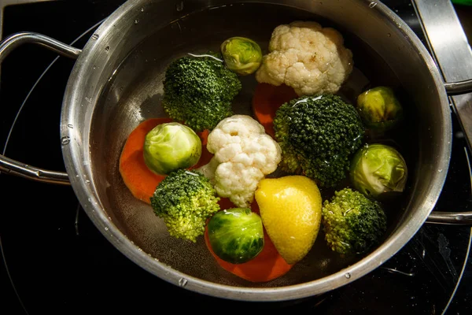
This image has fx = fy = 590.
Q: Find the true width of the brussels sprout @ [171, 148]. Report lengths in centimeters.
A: 3.5 centimeters
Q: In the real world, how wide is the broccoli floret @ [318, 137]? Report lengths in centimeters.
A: 5.6 centimeters
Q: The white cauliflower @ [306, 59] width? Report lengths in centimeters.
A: 5.8 centimeters
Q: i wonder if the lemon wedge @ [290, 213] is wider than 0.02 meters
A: yes
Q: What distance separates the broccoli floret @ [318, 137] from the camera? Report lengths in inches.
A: 13.8 inches
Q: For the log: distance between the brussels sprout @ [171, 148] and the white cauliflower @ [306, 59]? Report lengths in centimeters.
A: 10.6 centimeters
